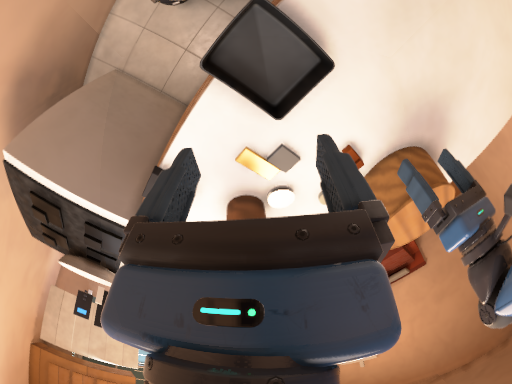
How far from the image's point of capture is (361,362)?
7.434 feet

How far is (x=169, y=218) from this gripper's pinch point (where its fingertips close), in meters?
0.079

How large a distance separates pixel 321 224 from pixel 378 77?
1.143 ft

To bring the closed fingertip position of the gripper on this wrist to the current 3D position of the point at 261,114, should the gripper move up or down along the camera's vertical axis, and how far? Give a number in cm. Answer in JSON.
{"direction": "up", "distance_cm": 10.0}

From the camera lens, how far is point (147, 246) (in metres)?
0.065

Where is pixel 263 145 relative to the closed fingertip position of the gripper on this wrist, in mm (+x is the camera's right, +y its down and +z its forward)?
(15, -57, 206)

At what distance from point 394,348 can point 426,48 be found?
12.963ft

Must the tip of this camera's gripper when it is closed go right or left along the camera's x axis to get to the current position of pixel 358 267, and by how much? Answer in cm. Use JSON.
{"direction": "right", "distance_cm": 3.0}

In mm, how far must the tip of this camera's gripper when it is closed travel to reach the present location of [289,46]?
203

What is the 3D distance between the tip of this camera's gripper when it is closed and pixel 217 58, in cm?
19.1

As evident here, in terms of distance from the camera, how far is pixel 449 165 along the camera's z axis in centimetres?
20.5

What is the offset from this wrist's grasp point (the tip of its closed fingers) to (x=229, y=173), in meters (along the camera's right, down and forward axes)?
(-0.053, -0.009, 0.246)

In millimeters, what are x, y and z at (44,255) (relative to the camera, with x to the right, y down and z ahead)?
(-1959, 588, 1013)

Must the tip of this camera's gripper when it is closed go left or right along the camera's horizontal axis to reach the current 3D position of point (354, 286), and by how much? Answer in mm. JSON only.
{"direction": "right", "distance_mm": 27}

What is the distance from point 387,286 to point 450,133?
0.607 metres

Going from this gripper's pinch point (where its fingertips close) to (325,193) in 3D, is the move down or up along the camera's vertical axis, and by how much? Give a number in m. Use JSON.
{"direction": "down", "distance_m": 0.029}

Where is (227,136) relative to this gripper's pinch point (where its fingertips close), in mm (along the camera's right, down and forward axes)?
(-49, -69, 186)

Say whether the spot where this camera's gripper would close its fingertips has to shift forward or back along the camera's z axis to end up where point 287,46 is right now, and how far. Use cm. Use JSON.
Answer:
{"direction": "forward", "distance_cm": 7.9}

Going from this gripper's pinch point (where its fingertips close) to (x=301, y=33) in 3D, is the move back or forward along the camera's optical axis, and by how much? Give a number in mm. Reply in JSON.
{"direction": "forward", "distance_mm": 41}

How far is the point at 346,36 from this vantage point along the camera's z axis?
0.216m
